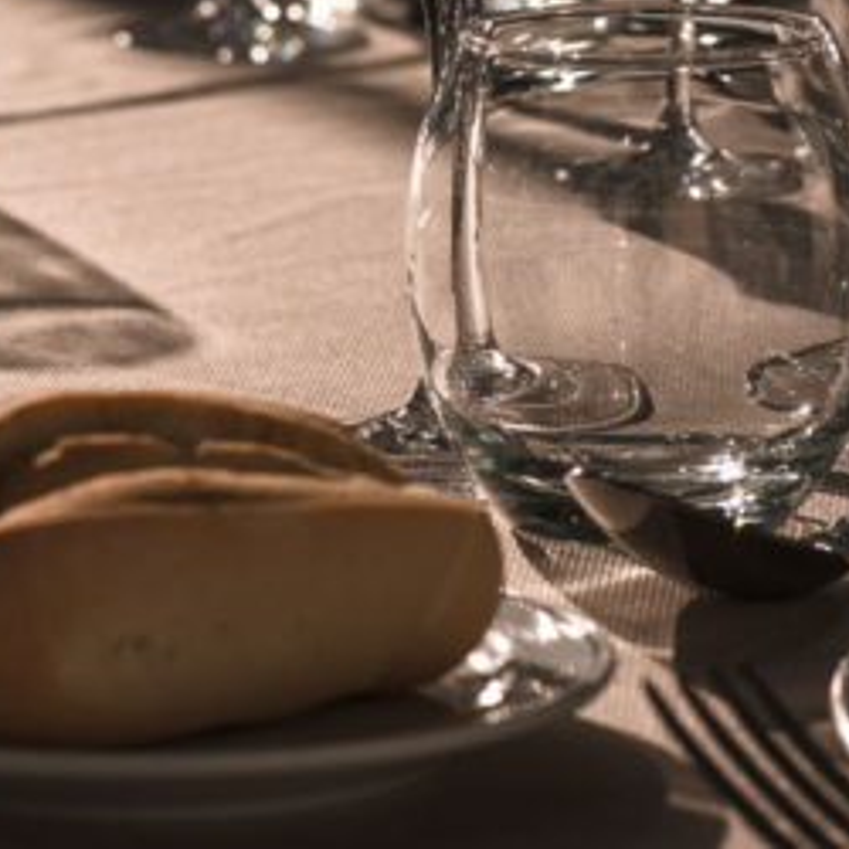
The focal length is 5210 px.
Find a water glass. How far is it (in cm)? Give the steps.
Position in the image: (646, 259)
Endpoints: (640, 8), (653, 483)
Size in pixels = sqrt((653 - 640)**2 + (483 - 8)**2) = 475 px
True size ~ 9.2 cm
Distance = focal length * true size / size in pixels = 5210 * 9.2 / 475 = 100.9 cm
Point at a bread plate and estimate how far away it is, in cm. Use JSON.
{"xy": [178, 772], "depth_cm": 85.5}
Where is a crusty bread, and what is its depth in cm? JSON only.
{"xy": [140, 568], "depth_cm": 86.7}
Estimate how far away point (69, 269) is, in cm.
129.9
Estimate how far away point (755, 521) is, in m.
1.009
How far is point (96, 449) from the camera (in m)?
0.909
